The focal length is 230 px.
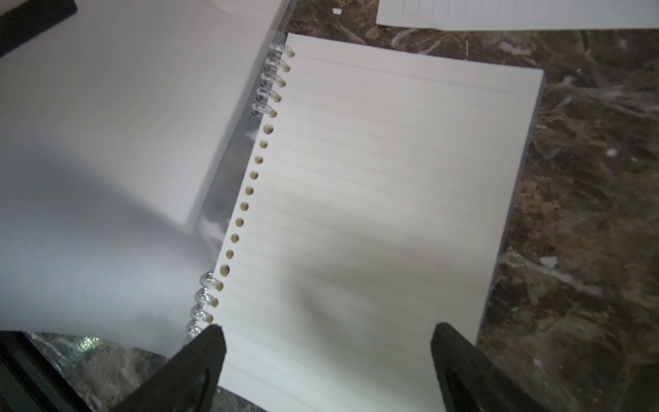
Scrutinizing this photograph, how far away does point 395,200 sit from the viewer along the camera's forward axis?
0.128 metres

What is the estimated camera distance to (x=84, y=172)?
0.578 feet

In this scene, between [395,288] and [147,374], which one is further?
[147,374]

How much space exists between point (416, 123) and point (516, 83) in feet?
0.180

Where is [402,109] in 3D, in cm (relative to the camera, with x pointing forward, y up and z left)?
(13.3, 5.1, -4.3)

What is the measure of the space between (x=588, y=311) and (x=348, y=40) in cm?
18.7

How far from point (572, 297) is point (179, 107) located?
9.96 inches

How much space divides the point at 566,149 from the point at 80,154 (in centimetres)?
32.1

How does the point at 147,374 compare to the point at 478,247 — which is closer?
the point at 478,247

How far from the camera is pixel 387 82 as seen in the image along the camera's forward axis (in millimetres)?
136

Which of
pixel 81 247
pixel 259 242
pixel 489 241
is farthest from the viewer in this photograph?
pixel 81 247

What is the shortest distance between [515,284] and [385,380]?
8.1cm

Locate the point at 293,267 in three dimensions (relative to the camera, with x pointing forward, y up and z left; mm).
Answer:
(137, -35, 20)

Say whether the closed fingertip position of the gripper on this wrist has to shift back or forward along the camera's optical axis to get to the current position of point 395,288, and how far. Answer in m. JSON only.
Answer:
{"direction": "forward", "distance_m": 0.030}

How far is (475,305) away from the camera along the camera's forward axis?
4.61 inches

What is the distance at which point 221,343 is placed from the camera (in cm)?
9.4

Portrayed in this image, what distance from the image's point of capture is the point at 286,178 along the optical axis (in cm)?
14.2

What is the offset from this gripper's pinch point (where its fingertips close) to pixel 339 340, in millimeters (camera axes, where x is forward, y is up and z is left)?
(34, -20, -6)

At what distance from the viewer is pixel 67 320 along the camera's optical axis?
0.569 ft

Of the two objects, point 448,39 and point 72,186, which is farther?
point 72,186

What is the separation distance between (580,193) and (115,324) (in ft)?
0.959

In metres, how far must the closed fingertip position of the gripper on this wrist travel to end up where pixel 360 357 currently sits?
0.044

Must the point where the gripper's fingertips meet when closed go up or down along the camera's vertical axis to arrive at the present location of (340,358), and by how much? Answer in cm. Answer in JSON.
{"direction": "down", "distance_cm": 2.9}

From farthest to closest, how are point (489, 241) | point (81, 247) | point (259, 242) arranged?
1. point (81, 247)
2. point (259, 242)
3. point (489, 241)

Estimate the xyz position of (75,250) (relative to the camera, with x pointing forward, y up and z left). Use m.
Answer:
(0.172, -0.032, 0.190)

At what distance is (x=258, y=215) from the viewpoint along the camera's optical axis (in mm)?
143

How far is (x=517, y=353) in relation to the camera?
0.113 metres
